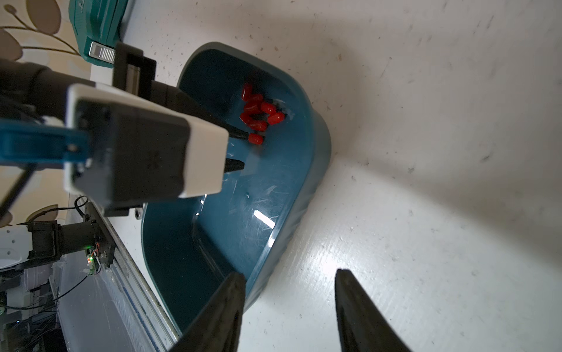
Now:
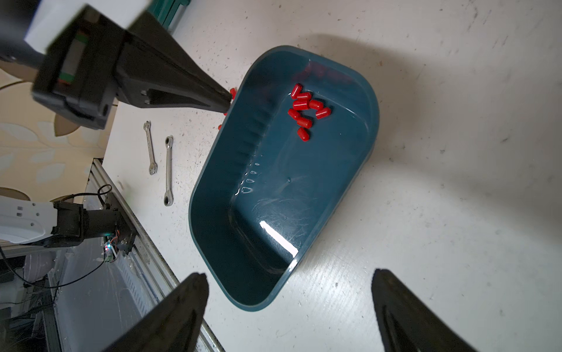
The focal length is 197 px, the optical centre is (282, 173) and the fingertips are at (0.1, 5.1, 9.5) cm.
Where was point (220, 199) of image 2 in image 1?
[180, 217]
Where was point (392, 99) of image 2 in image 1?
[352, 102]
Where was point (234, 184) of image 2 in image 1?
[195, 201]
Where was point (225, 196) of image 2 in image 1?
[186, 215]
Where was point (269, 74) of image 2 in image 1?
[208, 75]
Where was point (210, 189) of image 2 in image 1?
[165, 211]
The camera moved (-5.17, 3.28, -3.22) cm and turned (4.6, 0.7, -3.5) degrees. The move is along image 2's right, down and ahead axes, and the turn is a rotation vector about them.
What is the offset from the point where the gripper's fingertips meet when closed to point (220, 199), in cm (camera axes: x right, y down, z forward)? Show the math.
In image 1: (180, 217)
Lens distortion: small
Corrected for the turn = (180, 217) rotated by (-4.6, -0.7, 3.5) degrees = (172, 228)
Parallax in x = 172 - 220 = -48 px
Pixels from centre = 172 - 282 = -110 px
Depth = (focal length · move right - pixels from centre · move ahead) / parallax = (197 · (-5.17) - (-110) · (-3.22)) / (-48) = (-1018.49 - 354.2) / (-48) = -1372.69 / (-48) = 28.6 cm
Right of the camera ≈ -9.0 cm
Down from the camera ≈ 3.4 cm
Offset = (right, down, depth) - fingertips = (-9.0, 3.4, 28.6) - (0.1, 5.1, 9.5) = (-9.1, -1.7, 19.1) cm
Between the fingers? no
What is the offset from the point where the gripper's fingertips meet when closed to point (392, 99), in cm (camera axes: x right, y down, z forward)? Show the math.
In image 1: (352, 102)
Lens distortion: small
Corrected for the turn = (352, 102) rotated by (-4.6, -0.7, 3.5) degrees = (351, 124)
Parallax in x = 351 - 392 = -41 px
Pixels from centre = 351 - 282 = 69 px
Depth = (focal length · move right - pixels from centre · move ahead) / parallax = (197 · (-5.17) - 69 · (-3.22)) / (-41) = (-1018.49 - (-222.18)) / (-41) = -796.31 / (-41) = 19.4 cm
Right of the camera ≈ 10.7 cm
Down from the camera ≈ -6.9 cm
Offset = (right, down, depth) - fingertips = (10.7, -6.9, 19.4) - (0.1, 5.1, 9.5) = (10.6, -12.0, 9.9) cm
Between the fingers? no
